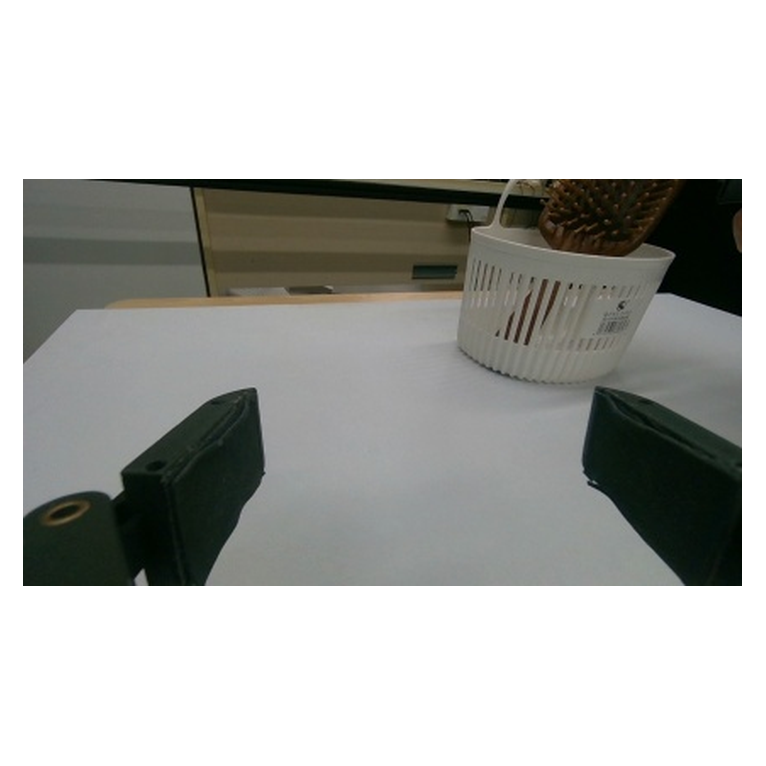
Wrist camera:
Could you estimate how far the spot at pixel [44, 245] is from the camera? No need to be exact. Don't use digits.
One thousand sixty millimetres
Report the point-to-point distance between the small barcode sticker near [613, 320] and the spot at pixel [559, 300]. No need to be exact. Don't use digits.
Forty-nine millimetres
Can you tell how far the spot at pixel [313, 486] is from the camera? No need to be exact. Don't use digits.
One hundred eighty-three millimetres
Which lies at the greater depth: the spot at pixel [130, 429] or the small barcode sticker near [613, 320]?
The small barcode sticker near [613, 320]
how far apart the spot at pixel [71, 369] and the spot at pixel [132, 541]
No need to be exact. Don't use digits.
Two hundred sixty-nine millimetres
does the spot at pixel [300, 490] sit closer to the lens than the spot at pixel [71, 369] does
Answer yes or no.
Yes
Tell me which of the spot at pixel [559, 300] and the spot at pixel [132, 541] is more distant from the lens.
The spot at pixel [559, 300]
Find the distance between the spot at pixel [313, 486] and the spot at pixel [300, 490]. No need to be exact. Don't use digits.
Seven millimetres
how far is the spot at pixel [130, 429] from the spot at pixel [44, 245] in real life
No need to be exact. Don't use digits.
One thousand two hundred sixty-eight millimetres
